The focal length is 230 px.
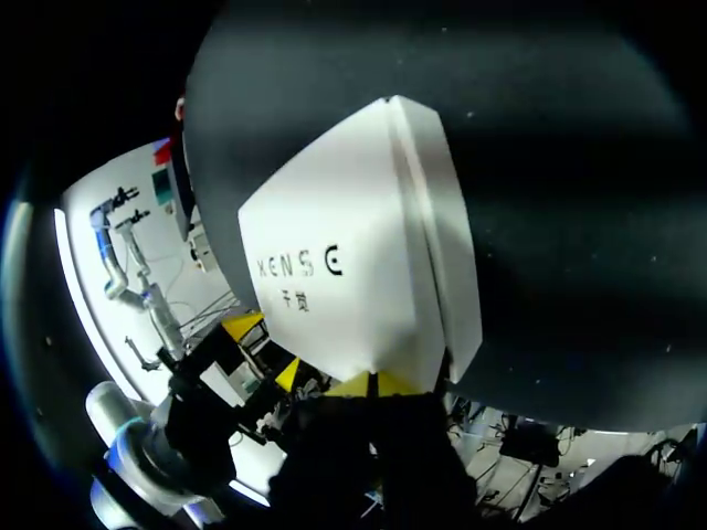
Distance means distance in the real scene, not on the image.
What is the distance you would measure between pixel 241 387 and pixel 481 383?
3517 millimetres

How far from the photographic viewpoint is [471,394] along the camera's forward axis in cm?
17.5

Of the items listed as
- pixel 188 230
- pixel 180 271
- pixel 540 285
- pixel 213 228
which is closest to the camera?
pixel 540 285

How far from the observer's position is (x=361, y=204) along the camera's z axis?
0.079 m

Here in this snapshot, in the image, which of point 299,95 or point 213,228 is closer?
point 299,95

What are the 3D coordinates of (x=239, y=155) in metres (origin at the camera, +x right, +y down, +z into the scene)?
(-0.172, -0.169, 0.235)

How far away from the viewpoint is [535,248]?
0.093 meters

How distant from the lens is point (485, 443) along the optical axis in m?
0.810

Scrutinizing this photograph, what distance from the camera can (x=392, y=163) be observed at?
73mm

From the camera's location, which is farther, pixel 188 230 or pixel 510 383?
pixel 188 230

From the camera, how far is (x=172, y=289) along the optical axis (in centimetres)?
214.2

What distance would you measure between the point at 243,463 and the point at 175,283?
2.656m

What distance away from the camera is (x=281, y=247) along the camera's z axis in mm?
145

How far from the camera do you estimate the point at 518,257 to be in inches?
3.98

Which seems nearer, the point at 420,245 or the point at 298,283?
the point at 420,245

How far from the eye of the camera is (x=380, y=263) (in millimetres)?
81

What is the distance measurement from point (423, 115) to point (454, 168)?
0.031 metres

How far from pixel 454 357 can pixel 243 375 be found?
11.494 feet

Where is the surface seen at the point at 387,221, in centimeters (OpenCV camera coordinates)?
(0.6, -2.1, 7.5)

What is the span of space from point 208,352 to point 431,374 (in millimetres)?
181

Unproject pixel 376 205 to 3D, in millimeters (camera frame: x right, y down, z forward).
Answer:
(2, -26, 76)

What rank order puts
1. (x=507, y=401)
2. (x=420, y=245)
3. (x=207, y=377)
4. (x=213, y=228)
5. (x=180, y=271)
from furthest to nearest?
(x=207, y=377)
(x=180, y=271)
(x=213, y=228)
(x=507, y=401)
(x=420, y=245)
